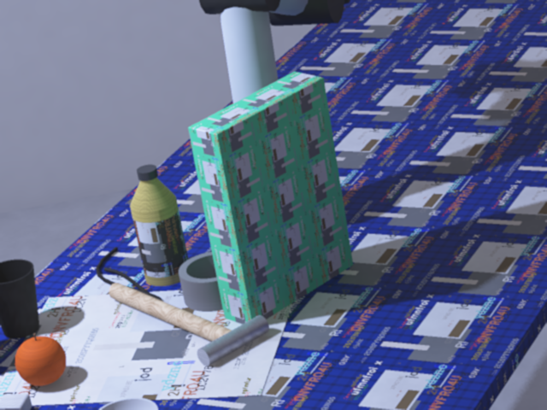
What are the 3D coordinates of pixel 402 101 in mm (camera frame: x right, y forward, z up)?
(225, 3475, 182)

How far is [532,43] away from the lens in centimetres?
362.8

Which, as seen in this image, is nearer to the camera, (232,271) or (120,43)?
(232,271)

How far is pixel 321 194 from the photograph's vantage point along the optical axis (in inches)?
112.17

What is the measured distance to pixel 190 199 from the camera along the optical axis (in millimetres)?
3239

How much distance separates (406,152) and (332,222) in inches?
16.97

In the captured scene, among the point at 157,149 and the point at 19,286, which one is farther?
the point at 157,149

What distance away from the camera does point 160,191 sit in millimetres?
2924

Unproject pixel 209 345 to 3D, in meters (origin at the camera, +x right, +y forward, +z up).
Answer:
(-0.087, 2.719, -0.193)

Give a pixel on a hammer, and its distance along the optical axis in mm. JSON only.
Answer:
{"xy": [194, 324], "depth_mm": 2794}

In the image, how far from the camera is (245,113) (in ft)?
8.952

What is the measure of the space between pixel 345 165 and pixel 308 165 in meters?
0.452

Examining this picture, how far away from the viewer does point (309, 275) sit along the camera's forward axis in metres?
2.865

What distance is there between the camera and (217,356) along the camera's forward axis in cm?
271.8

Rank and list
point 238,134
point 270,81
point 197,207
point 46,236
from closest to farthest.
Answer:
point 238,134, point 270,81, point 197,207, point 46,236

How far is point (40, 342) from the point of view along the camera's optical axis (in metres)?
2.725

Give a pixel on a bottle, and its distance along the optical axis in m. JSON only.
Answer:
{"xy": [158, 229], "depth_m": 2.929}

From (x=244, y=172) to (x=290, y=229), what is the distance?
0.134 m

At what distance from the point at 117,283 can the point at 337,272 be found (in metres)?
0.327
